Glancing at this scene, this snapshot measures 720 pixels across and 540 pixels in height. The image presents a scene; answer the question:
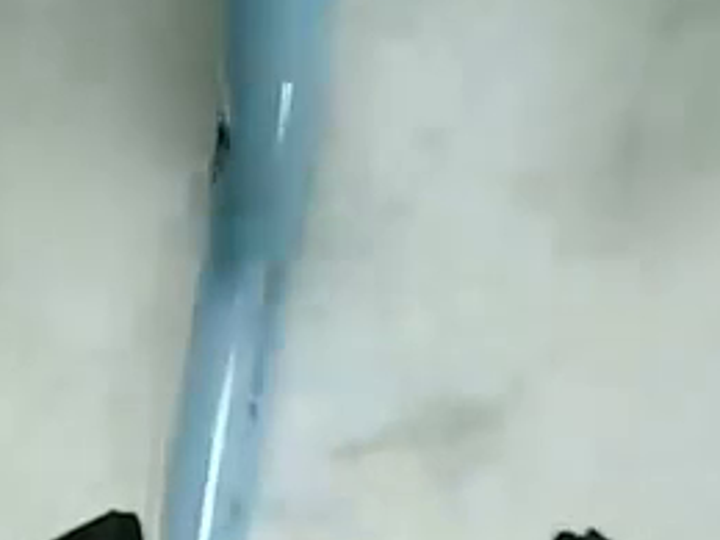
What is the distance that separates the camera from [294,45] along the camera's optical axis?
0.461ft

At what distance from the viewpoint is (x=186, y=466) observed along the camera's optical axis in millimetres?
161

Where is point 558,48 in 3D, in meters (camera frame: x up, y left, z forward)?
(0.024, -0.021, 0.142)

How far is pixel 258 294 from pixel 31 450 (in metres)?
0.041

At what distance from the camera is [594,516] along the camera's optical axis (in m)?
0.168

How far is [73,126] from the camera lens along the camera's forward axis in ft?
0.485

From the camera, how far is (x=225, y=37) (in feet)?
0.469

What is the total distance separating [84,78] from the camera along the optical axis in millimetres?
146

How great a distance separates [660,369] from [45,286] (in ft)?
0.253

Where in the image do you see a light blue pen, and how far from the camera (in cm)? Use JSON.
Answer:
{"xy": [267, 92], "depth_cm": 14.2}

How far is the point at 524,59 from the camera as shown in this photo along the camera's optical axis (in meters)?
0.142

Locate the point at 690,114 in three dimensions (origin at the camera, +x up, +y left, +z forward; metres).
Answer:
(0.017, -0.036, 0.144)

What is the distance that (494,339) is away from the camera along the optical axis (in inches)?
6.15

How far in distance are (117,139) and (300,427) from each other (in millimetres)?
45

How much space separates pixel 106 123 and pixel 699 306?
0.074m
